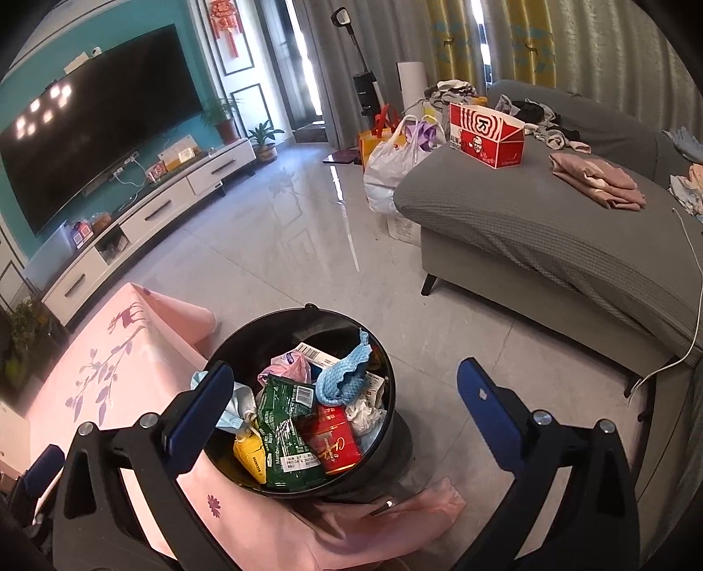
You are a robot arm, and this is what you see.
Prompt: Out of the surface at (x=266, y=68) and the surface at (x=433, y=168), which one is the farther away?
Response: the surface at (x=266, y=68)

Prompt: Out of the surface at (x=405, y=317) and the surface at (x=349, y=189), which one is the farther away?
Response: the surface at (x=349, y=189)

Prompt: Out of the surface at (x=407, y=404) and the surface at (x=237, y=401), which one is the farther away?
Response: the surface at (x=407, y=404)

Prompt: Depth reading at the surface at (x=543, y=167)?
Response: roughly 0.514 meters

